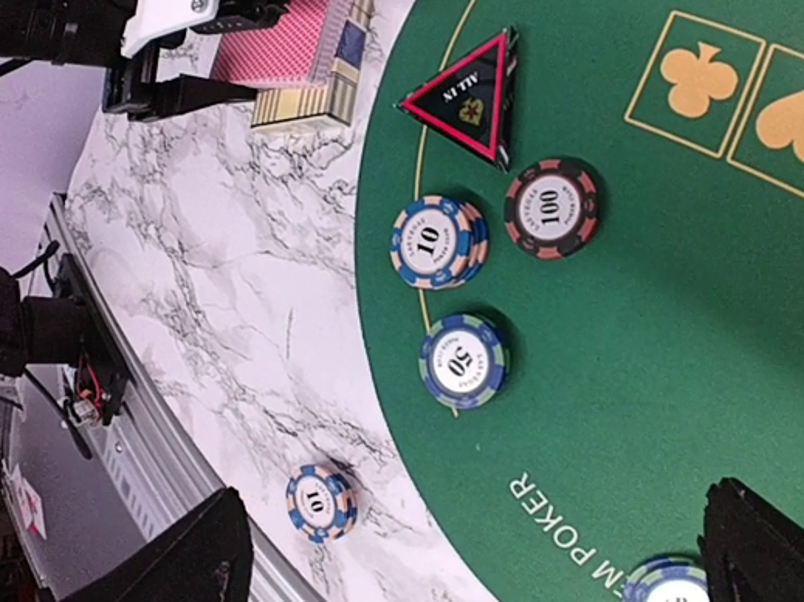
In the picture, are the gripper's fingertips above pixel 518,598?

yes

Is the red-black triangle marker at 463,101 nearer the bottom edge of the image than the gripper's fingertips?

no

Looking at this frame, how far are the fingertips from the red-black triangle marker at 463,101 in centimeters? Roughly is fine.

18

